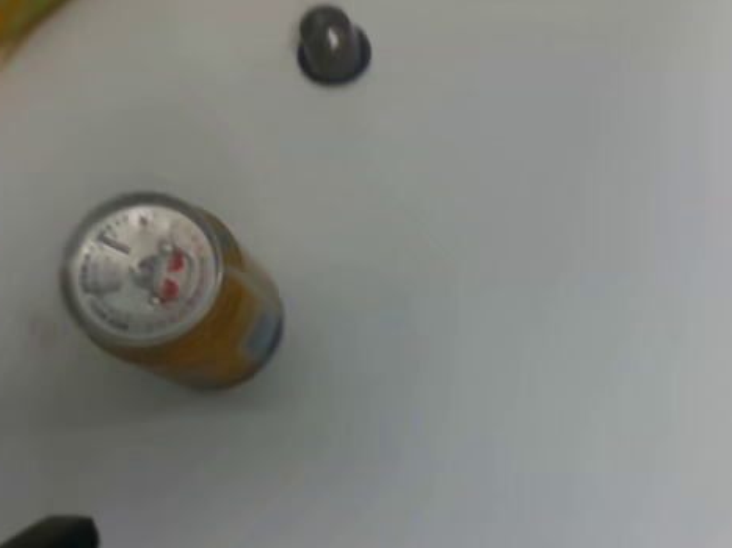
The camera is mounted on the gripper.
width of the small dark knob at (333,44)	3.7 centimetres
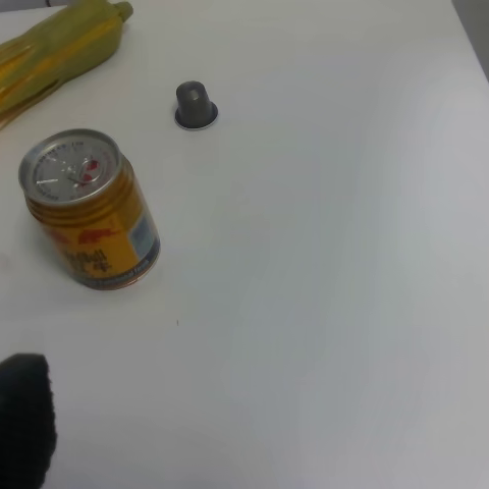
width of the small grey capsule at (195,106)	3.3 centimetres
